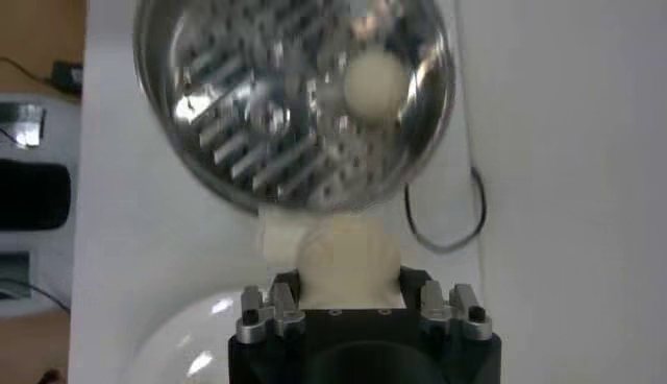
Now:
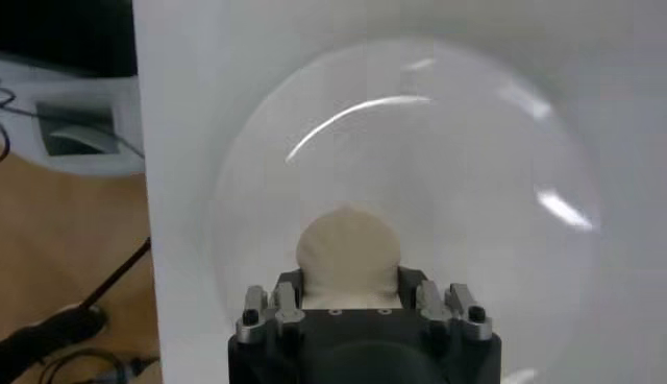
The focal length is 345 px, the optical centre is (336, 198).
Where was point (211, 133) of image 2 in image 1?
[121, 341]
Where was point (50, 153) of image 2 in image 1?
out of view
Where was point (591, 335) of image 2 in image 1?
out of view
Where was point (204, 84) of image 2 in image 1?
[119, 309]
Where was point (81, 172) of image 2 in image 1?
out of view
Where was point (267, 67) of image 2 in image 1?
[162, 297]
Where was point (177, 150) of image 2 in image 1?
[95, 355]
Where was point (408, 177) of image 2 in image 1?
hidden
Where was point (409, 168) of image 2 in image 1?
hidden
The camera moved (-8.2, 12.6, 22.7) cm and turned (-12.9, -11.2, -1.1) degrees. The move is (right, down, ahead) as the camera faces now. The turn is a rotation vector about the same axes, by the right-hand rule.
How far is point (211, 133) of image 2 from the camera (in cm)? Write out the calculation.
Match in image 1: (121, 341)
Lens distortion: small
Corrected for the turn = (121, 341) rotated by (12.9, 11.2, 1.1) degrees = (213, 245)
Disparity in y = 245 - 133 = 112 px
Pixels from centre = 245 - 198 = 47 px
Depth = (focal length × move down - pixels from centre × move ahead) / disparity = (345 × 12.6 - 47 × 22.7) / 112 = (4347 - 1066.9) / 112 = 3280.1 / 112 = 29.3 cm
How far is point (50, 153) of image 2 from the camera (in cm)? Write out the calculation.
Match in image 1: out of view, so can't triangulate
Estimated depth ≈ 77.1 cm
